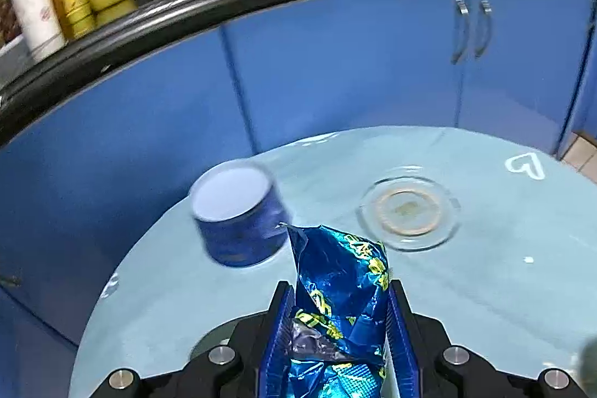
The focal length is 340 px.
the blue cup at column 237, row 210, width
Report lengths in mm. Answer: 66 millimetres.
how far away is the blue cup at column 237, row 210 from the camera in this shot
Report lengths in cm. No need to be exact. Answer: 23 centimetres.
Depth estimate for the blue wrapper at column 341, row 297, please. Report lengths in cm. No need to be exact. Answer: 10 centimetres.
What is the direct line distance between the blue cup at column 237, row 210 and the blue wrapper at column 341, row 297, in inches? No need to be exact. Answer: 6 inches.
